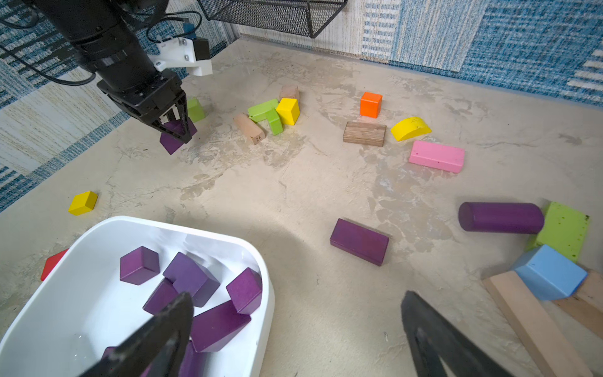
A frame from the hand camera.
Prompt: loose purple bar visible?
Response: Yes.

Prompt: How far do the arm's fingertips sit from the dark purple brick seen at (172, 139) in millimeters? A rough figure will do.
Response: About 332 mm.

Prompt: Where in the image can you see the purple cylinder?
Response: (501, 216)

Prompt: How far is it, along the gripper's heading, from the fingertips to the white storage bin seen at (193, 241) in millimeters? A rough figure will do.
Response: About 124 mm.

